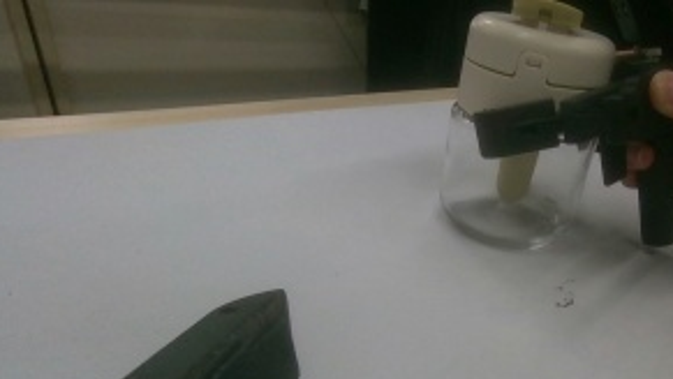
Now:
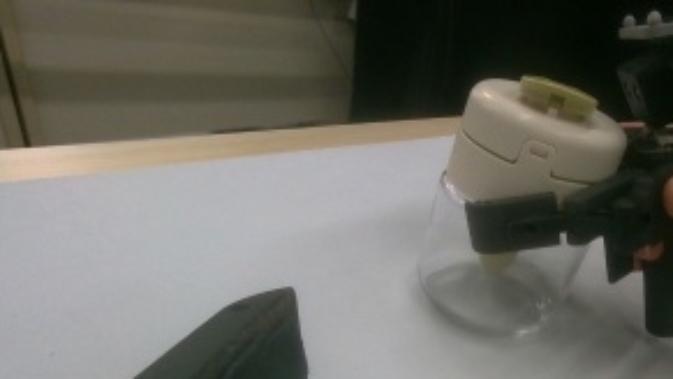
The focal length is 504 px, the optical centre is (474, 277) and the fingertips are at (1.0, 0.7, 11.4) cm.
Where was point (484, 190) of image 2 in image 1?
[489, 104]
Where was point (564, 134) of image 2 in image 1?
[555, 43]
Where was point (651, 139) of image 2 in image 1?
[640, 55]
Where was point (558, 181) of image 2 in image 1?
[555, 88]
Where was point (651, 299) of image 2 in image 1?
[645, 212]
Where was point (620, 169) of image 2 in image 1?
[612, 80]
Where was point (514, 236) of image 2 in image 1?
[518, 139]
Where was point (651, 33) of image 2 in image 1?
out of view
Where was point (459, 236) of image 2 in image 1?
[473, 163]
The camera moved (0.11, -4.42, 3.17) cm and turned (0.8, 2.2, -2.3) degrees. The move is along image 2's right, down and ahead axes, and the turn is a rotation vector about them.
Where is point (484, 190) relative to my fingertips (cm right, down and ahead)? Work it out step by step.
Match in image 1: (489, 104)
Lens distortion: small
Without the rotation = (489, 104) rotated by (-0.8, -2.2, 2.3) degrees = (476, 112)
Shift in y = 112 − 190 = -78 px
Pixels from centre = 112 − 277 = -165 px
Depth = (focal length × move down − pixels from centre × move ahead) ÷ shift = (504 × (-4.42) − (-165) × 3.17) ÷ (-78) = (-2227.68 − (-523.05)) ÷ (-78) = -1704.63 ÷ (-78) = 21.9 cm
Right of the camera = (x − centre x) × depth ÷ focal length = (484 − 474) × 21.9 ÷ 504 = 0.4 cm
Down from the camera = (y − centre y) × depth ÷ focal length = (190 − 277) × 21.9 ÷ 504 = -3.8 cm
Offset = (right, down, depth) − fingertips = (0.4, -3.8, 21.9) − (1.0, 0.7, 11.4) = (-0.6, -4.5, 10.5) cm
If I closed now, would that point be between the fingertips? no
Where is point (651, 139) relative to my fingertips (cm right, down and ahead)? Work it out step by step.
Match in image 1: (640, 55)
Lens distortion: small
Without the rotation = (640, 55) rotated by (-0.8, -2.2, 2.3) degrees = (626, 72)
Shift in y = 72 − 139 = -67 px
Pixels from centre = 72 − 277 = -205 px
Depth = (focal length × move down − pixels from centre × move ahead) ÷ shift = (504 × (-4.42) − (-205) × 3.17) ÷ (-67) = (-2227.68 − (-649.85)) ÷ (-67) = -1577.83 ÷ (-67) = 23.5 cm
Right of the camera = (x − centre x) × depth ÷ focal length = (651 − 474) × 23.5 ÷ 504 = 8.3 cm
Down from the camera = (y − centre y) × depth ÷ focal length = (139 − 277) × 23.5 ÷ 504 = -6.4 cm
Offset = (right, down, depth) − fingertips = (8.3, -6.4, 23.5) − (1.0, 0.7, 11.4) = (7.3, -7.1, 12.1) cm
If I closed now, would that point be between the fingertips? no
